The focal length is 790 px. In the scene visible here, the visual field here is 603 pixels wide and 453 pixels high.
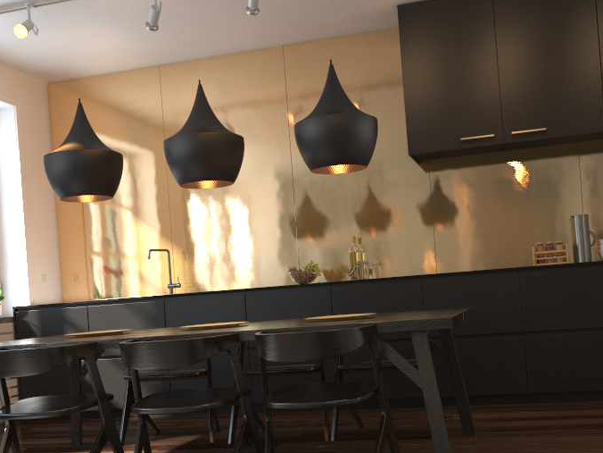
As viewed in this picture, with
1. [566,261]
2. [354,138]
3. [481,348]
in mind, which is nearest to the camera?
[354,138]

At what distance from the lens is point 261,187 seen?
6.34 meters

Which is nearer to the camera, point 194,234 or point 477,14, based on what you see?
point 477,14

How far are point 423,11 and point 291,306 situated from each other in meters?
2.24

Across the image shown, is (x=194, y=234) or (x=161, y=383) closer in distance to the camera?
(x=161, y=383)

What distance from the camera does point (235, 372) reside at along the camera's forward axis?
3.34 meters

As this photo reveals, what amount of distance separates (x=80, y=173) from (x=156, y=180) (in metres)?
2.50

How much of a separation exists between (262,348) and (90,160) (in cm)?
160

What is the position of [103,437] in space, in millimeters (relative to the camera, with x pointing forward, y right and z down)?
(3529, -898, 952)

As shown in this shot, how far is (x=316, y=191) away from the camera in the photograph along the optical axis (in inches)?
244

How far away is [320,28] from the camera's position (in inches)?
237

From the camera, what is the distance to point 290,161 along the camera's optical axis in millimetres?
6280

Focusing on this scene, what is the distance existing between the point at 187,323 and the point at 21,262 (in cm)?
163

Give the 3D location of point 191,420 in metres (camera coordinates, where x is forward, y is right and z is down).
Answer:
(5.43, -0.77, 1.35)

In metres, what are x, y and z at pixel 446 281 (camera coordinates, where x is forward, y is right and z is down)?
(5.18, 0.96, 0.37)

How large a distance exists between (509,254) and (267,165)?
2.01 metres

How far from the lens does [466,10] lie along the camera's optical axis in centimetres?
549

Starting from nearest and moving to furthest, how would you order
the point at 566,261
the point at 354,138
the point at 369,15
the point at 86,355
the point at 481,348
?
the point at 86,355
the point at 354,138
the point at 481,348
the point at 566,261
the point at 369,15

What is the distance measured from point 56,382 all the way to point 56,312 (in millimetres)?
535

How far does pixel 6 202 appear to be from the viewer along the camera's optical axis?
21.1 ft

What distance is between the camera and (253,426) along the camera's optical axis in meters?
3.40

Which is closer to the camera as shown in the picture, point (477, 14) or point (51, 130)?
point (477, 14)

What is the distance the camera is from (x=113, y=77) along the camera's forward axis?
6765 mm
